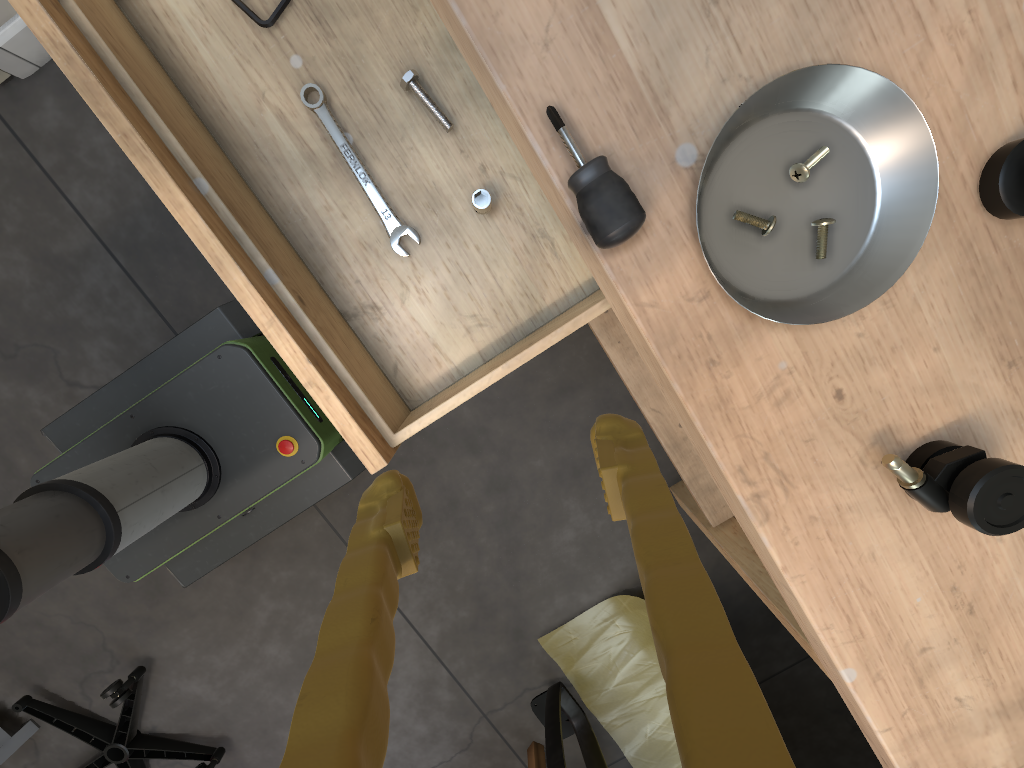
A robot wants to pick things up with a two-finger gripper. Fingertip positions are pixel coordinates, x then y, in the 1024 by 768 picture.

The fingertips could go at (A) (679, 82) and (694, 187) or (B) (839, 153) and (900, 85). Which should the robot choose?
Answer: B

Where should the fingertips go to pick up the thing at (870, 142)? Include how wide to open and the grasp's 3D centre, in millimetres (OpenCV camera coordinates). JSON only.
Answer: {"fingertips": [[814, 280], [821, 331]], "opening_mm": 36, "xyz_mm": [208, -53, 302]}

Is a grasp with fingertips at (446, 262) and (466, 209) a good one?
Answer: No

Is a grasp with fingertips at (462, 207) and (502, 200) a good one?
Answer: Yes

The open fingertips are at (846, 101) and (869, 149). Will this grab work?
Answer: No

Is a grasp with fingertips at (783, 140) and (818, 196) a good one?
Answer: Yes

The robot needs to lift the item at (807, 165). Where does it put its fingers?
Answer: [[795, 142], [818, 188]]

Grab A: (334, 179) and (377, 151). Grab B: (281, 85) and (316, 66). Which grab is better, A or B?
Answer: A

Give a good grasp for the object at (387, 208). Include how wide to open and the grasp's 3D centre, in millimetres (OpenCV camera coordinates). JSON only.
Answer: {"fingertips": [[344, 184], [376, 163]], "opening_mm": 37, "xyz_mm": [-146, -203, 429]}

